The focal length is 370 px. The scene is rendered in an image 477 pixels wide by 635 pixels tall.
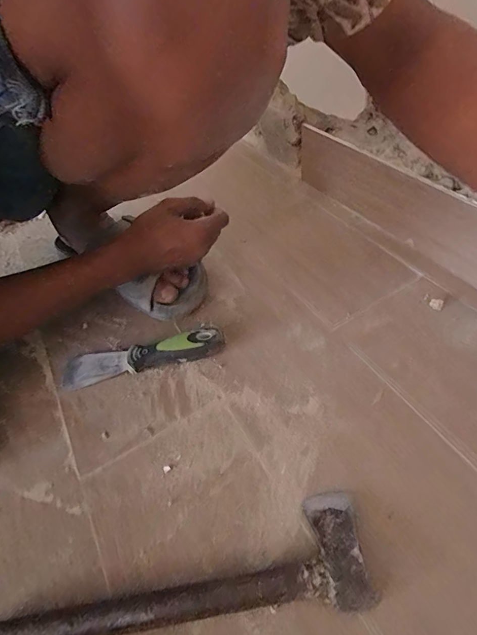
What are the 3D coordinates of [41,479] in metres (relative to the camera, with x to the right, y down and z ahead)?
(-0.180, 0.148, 0.355)

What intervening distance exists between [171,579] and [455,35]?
0.434 metres

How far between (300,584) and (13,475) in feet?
0.894

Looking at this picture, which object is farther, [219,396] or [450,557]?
[219,396]

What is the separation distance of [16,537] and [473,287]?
52.7cm

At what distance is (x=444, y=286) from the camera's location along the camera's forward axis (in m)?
0.442

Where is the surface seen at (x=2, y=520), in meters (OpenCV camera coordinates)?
(-0.203, 0.175, 0.337)

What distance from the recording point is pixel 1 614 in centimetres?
28.9

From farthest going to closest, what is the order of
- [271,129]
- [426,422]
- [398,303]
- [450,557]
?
[271,129] > [398,303] > [426,422] > [450,557]

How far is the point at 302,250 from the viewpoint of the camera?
0.525 metres

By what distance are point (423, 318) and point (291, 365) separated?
16.2 cm

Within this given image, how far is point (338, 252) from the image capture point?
1.679 feet

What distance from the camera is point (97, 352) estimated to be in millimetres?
443

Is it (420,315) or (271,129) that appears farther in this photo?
(271,129)

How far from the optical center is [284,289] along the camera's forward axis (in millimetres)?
475

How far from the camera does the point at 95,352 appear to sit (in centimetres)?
44.4

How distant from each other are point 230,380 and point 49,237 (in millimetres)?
451

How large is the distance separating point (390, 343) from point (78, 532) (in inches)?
13.46

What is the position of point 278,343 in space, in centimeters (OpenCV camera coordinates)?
(4.5, 2.9, 42.1)

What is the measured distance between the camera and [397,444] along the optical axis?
0.331 meters

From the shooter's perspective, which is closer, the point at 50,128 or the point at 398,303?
the point at 50,128

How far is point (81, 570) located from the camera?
0.302 meters

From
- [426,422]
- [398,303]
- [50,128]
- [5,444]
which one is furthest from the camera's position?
[398,303]
